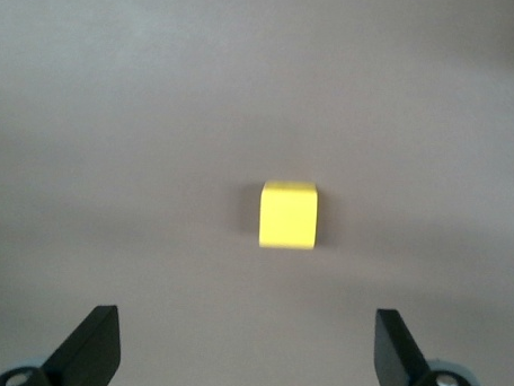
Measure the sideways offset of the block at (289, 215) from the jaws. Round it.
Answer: Right 2 centimetres.
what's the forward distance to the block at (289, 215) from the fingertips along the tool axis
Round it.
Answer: 22 centimetres.
